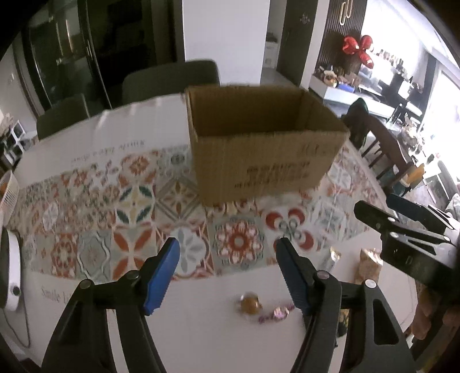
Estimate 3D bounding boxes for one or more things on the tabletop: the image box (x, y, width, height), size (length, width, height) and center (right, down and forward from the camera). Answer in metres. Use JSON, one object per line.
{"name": "brown cardboard box", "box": [187, 86, 162, 119], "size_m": [0.237, 0.153, 0.149], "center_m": [0.058, -0.079, 0.294]}

